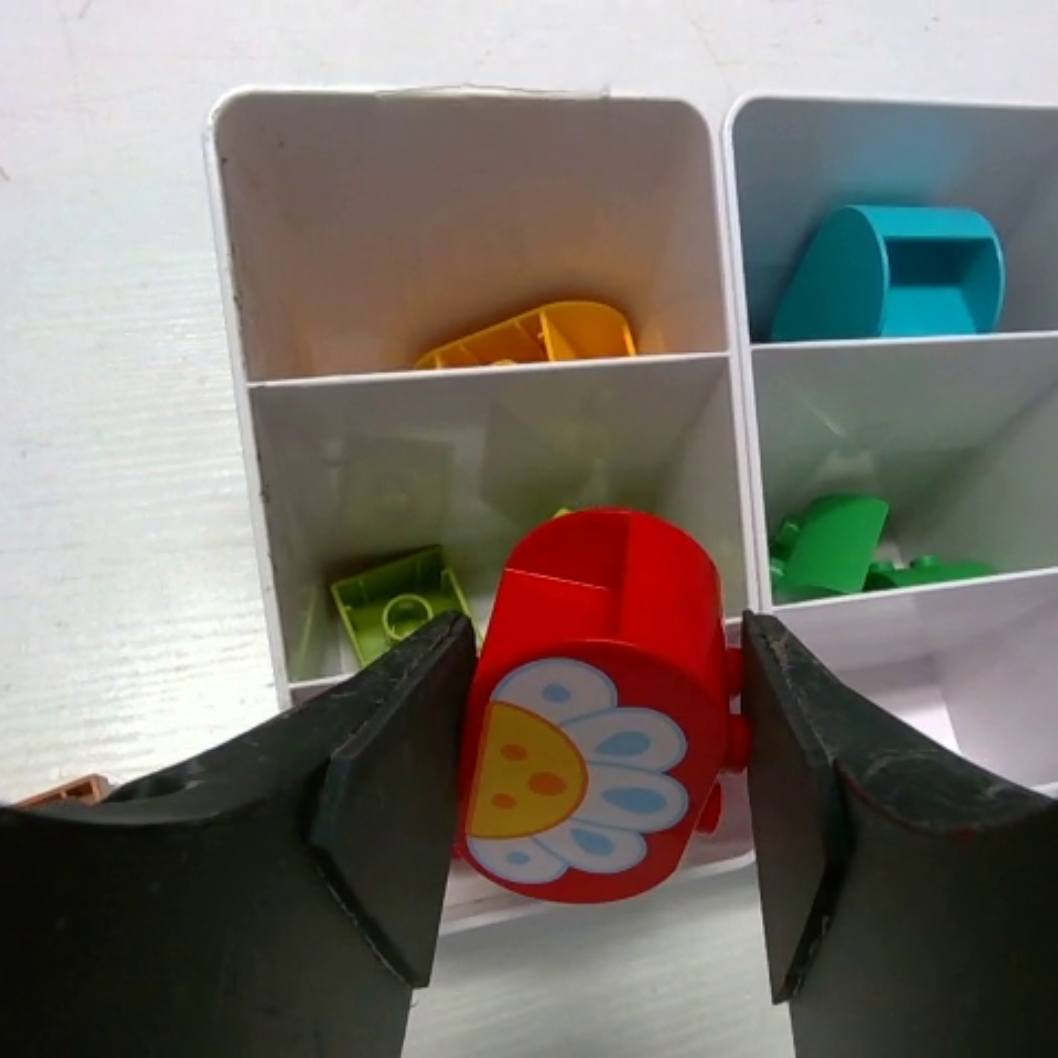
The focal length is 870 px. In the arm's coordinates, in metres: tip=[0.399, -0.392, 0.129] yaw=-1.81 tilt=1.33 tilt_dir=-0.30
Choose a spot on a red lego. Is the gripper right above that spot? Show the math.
Red lego: at (602, 732)
Spot straight below the gripper: (607, 634)
Offset right in the image ≈ -0.004 m
Offset up in the image ≈ -0.021 m
Image right, in the arm's axes = (cos(yaw), sin(yaw)) = (cos(-1.81), sin(-1.81)) = (-0.237, -0.972)
Image up, in the arm's axes = (-sin(yaw), cos(yaw)) = (0.972, -0.237)
Move = offset right × image right + offset up × image up = -0.004 × (-0.237, -0.972) + (-0.021) × (0.972, -0.237) = (-0.019, 0.009) m
Target = tip + move = (0.399, -0.392) + (-0.019, 0.009) = (0.380, -0.383) m
Length of the move = √((-0.019)² + 0.009²) = 0.021 m
Lined up (within 0.02 m)? 0.021 ≥ 0.02, so no
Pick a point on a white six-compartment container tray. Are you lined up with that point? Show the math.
White six-compartment container tray: at (393, 221)
Spot straight below the gripper: (607, 634)
Offset right in the image ≈ -0.047 m
Offset up in the image ≈ 0.091 m
Image right, in the arm's axes = (cos(yaw), sin(yaw)) = (cos(-1.81), sin(-1.81)) = (-0.237, -0.972)
Image up, in the arm's axes = (-sin(yaw), cos(yaw)) = (0.972, -0.237)
Move = offset right × image right + offset up × image up = -0.047 × (-0.237, -0.972) + 0.091 × (0.972, -0.237) = (0.100, 0.024) m
Target = tip + move = (0.399, -0.392) + (0.100, 0.024) = (0.499, -0.368) m
Length of the move = √(0.100² + 0.024²) = 0.103 m
Lined up (within 0.02 m)? 0.103 ≥ 0.02, so no
